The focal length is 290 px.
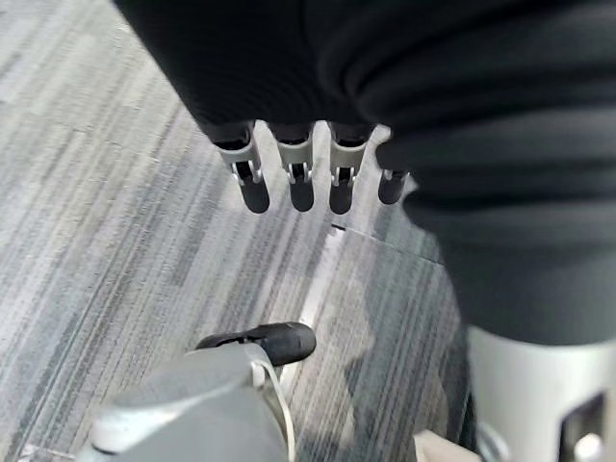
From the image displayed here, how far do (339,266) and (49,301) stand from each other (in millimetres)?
430

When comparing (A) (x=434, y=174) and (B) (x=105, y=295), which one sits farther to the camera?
(B) (x=105, y=295)

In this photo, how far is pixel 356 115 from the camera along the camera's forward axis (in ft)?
0.290

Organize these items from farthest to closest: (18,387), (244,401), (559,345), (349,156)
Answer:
(18,387)
(244,401)
(349,156)
(559,345)

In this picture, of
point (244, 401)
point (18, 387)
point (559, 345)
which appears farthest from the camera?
point (18, 387)

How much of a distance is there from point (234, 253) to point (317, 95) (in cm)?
41.7

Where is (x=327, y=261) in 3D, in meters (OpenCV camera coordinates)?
(0.020, 0.036, 0.493)

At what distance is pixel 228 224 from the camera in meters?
0.475

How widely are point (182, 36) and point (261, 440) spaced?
19.8 cm

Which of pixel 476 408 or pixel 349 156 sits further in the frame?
pixel 349 156

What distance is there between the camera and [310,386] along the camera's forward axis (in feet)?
1.500

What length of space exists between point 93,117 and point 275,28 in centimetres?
57.1

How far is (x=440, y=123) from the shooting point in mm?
58

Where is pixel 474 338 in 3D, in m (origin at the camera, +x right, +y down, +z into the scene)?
(0.040, 0.025, 0.074)

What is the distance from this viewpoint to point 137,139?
479 mm

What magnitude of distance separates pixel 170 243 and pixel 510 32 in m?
0.486

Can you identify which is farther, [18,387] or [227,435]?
[18,387]

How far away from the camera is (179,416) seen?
0.168m

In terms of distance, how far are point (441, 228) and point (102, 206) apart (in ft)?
1.734

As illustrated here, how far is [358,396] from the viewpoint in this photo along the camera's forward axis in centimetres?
46.6

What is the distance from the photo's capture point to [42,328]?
1.343 ft

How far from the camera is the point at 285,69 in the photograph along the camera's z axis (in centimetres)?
6.9

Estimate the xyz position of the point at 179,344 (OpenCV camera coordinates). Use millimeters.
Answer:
(-203, 154, 433)
